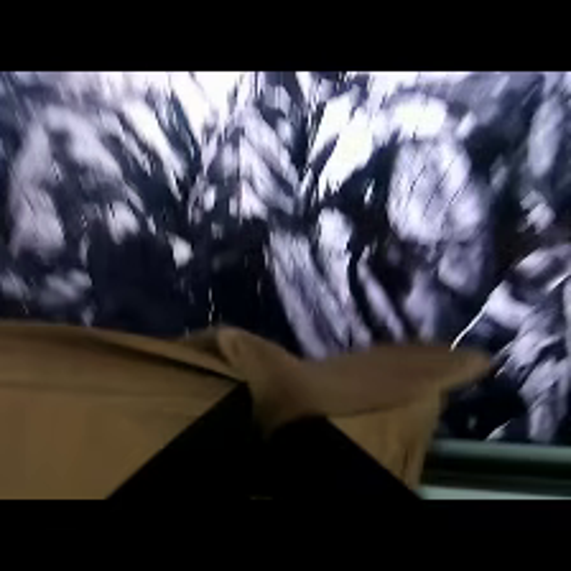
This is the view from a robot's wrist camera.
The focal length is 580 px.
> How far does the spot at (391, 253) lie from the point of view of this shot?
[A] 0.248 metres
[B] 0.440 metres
[B] 0.440 metres
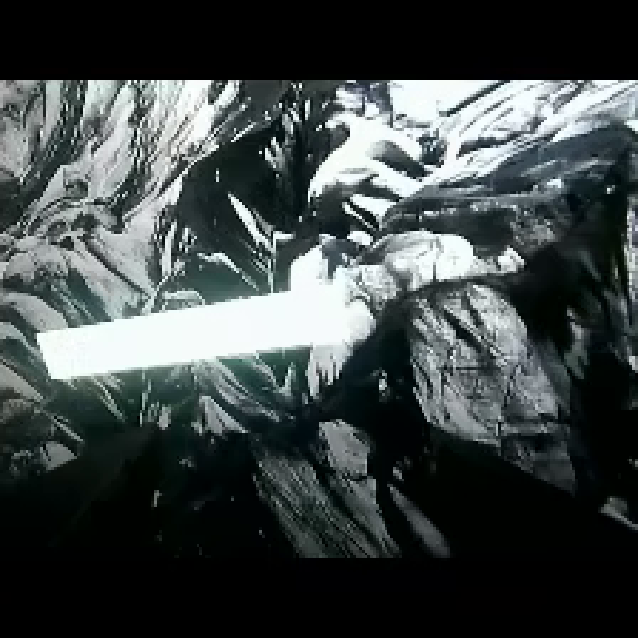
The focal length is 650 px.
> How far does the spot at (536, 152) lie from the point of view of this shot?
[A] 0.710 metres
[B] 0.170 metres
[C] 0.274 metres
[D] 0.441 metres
[C] 0.274 metres
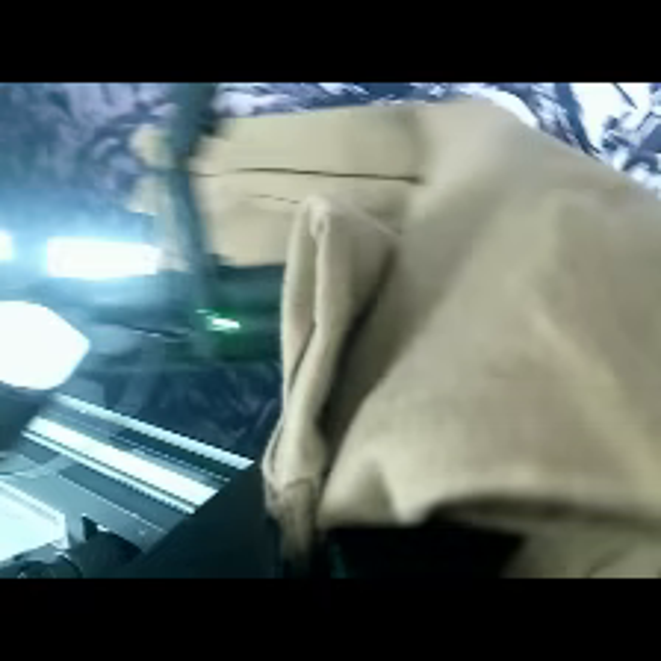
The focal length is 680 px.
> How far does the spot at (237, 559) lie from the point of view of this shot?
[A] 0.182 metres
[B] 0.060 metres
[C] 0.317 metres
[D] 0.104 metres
[D] 0.104 metres
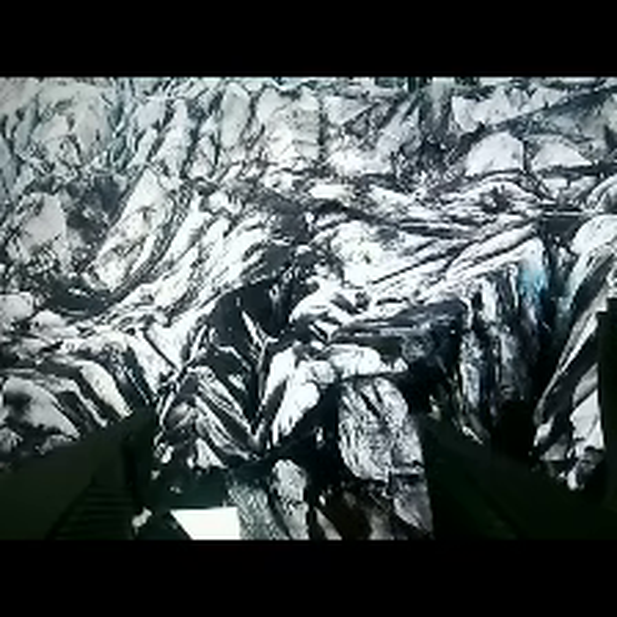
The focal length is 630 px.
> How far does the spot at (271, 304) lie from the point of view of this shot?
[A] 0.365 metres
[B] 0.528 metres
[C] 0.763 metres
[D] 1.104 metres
[B] 0.528 metres
